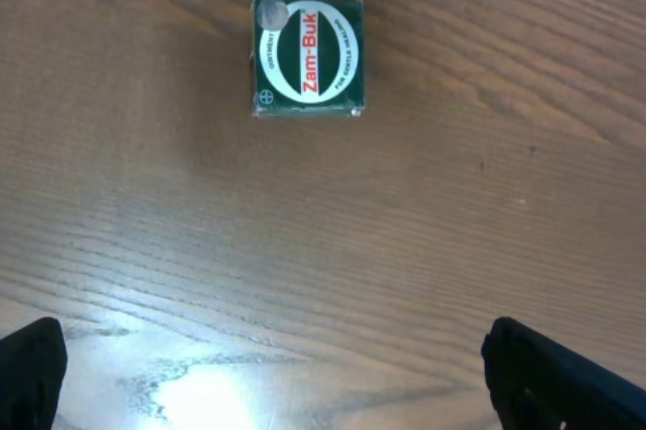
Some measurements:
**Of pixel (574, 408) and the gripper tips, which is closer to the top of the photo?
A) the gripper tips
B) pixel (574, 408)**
A

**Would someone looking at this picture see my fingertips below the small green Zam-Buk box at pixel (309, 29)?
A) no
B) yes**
B

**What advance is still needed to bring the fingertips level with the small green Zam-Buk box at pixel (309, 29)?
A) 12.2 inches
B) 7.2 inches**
B

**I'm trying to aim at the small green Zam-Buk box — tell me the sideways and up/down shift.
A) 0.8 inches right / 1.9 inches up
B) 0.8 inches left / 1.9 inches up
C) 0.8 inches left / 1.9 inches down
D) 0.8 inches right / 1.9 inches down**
A

